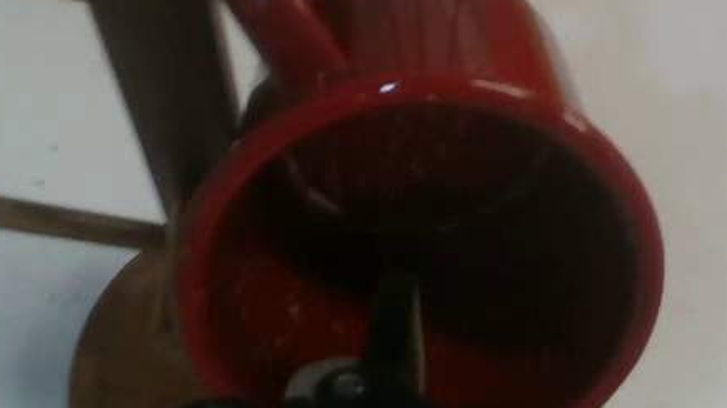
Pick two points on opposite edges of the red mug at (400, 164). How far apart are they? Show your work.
Actual size: about 8.1 cm
Edge pixels: (232, 149), (642, 186)
Size in pixels = sqrt((642 - 232)^2 + (186 - 149)^2) = 412 px
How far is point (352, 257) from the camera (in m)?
0.28
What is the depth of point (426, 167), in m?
0.28
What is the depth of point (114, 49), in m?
0.21
